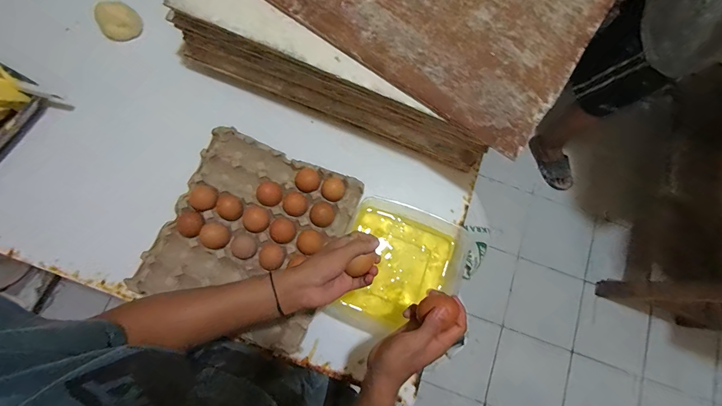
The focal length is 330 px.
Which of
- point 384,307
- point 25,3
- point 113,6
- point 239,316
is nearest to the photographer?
point 239,316

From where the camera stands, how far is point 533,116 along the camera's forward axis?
50.9 centimetres

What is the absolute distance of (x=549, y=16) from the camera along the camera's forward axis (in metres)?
0.555

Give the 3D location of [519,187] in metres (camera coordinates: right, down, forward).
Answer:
(0.692, -0.067, 1.460)

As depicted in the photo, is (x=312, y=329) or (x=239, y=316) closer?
(x=239, y=316)

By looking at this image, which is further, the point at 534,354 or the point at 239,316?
the point at 534,354

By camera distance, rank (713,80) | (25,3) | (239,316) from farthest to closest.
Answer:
(713,80)
(25,3)
(239,316)

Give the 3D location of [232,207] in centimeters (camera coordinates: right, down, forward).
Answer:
(-22.0, 0.8, 57.1)

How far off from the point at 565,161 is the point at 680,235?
477 millimetres

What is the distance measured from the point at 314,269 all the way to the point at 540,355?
128.7 cm

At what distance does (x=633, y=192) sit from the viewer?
139.2 cm

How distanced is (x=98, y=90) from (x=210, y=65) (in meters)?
0.329

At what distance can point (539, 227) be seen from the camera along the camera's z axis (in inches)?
56.84

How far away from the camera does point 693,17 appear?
0.788 metres

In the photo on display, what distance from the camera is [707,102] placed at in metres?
1.214

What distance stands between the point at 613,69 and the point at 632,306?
939mm

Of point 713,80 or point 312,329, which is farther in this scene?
point 713,80

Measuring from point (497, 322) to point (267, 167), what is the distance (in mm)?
1175

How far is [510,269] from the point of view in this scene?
1404 millimetres

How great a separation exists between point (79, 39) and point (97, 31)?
4.4 centimetres

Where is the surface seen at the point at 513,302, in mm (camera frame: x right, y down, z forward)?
(623, 406, 1363)

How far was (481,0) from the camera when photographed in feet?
1.820

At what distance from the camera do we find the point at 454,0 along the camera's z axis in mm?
550
